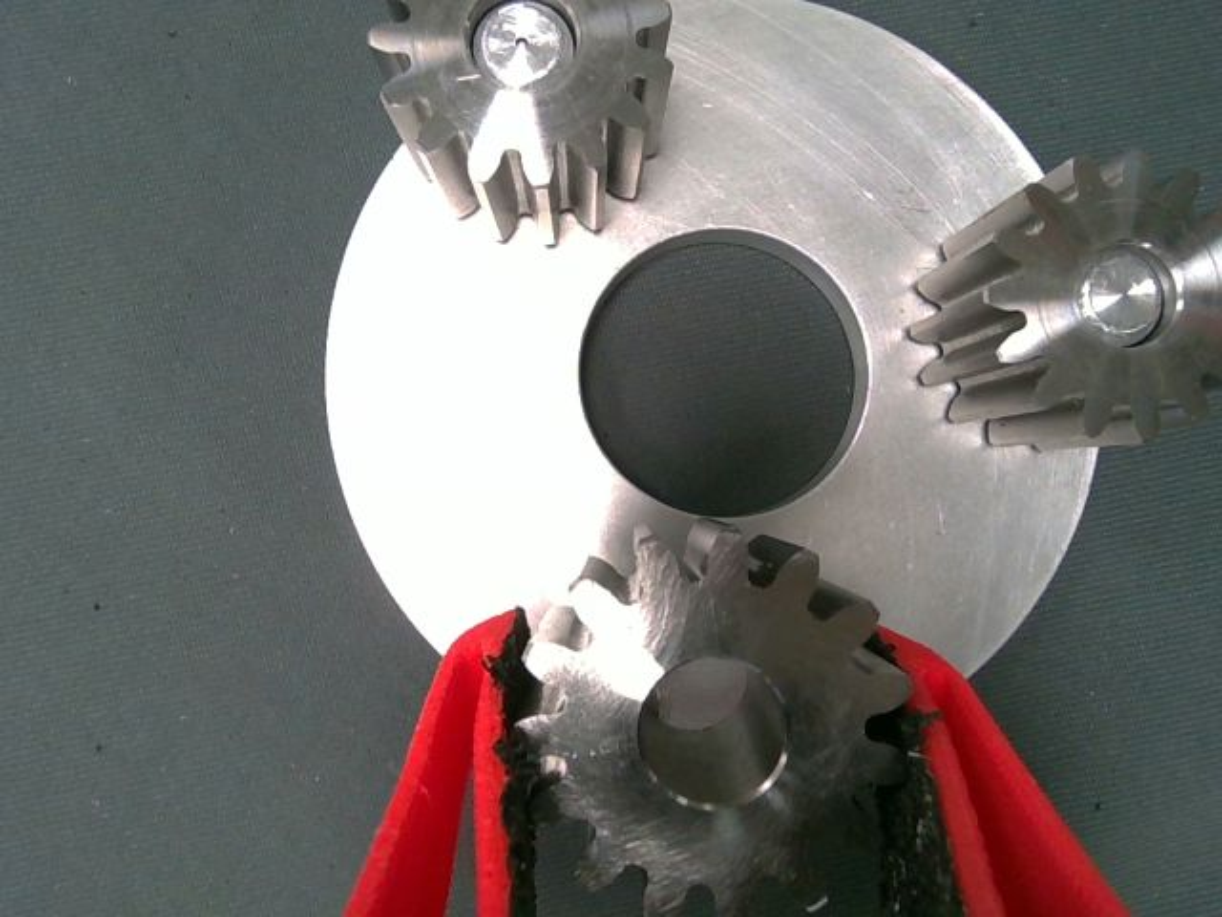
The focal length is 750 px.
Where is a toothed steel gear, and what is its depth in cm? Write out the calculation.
Position in the image: (1075, 329)
Opposite edges: (1066, 163), (1066, 446)
Span in pixels = 446 - 163 = 283 px
Real span ≈ 4.1 cm
Depth = focal length × real span / span in pixels = 750 × 4.1 / 283 = 10.9 cm
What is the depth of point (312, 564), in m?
0.128
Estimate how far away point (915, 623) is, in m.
0.129
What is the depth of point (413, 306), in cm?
12.5
